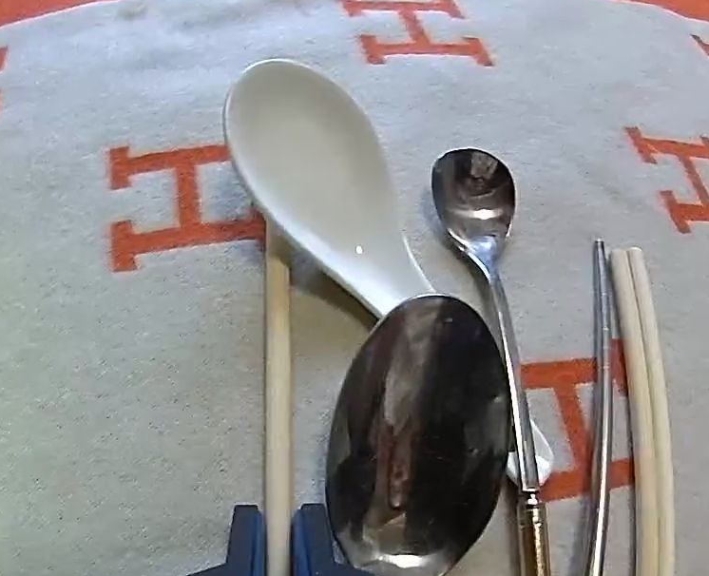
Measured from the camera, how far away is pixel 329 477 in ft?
0.391

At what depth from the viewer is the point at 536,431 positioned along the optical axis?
0.138 meters

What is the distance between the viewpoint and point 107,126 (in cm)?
17.0

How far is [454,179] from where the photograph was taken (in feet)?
0.522

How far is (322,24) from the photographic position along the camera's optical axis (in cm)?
20.0

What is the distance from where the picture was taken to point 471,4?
217mm

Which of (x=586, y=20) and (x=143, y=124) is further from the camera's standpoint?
(x=586, y=20)

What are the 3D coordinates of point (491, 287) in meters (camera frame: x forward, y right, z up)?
(0.153, 0.037, 0.001)

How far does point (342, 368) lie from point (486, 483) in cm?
4.5

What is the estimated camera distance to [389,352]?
120mm

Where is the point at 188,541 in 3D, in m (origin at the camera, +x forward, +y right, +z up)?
(0.119, -0.037, -0.057)

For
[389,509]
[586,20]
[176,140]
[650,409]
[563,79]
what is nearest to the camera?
[389,509]

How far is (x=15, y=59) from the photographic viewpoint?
0.185 meters

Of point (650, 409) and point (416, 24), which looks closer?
point (650, 409)

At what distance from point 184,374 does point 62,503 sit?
0.044 m

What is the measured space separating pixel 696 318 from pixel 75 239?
0.612ft

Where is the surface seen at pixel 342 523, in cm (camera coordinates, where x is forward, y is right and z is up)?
(11.4, -0.2, -4.8)

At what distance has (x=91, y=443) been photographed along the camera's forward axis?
126 millimetres

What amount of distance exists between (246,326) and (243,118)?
0.171 feet

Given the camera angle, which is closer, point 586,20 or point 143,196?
point 143,196

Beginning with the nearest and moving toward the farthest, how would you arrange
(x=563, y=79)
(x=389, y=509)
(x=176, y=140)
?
(x=389, y=509) < (x=176, y=140) < (x=563, y=79)

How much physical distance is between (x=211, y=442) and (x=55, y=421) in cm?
4.0

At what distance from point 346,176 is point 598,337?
8.0 centimetres
